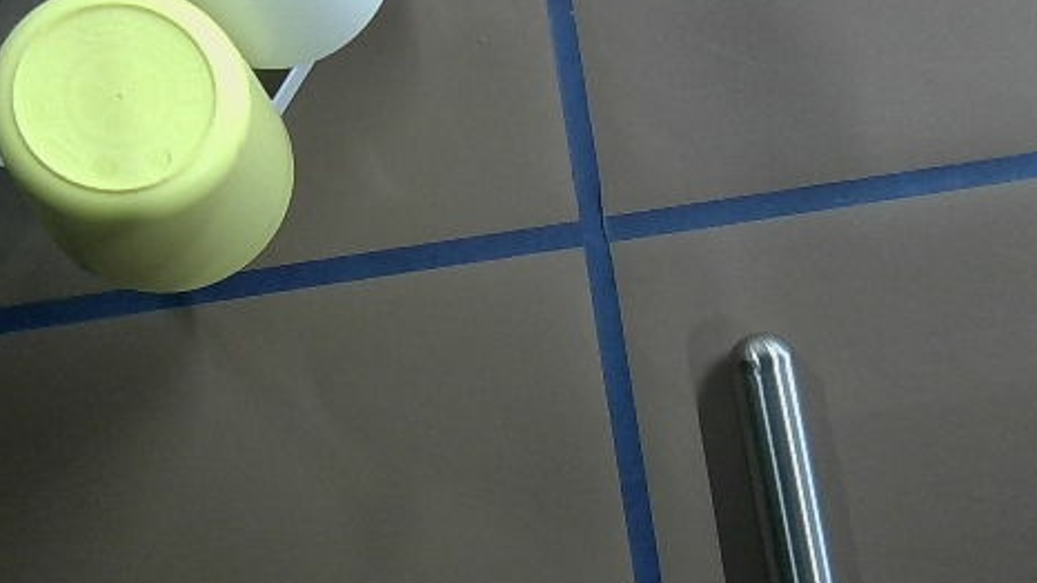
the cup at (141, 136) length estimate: 87 millimeters
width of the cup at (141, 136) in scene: 57 millimeters
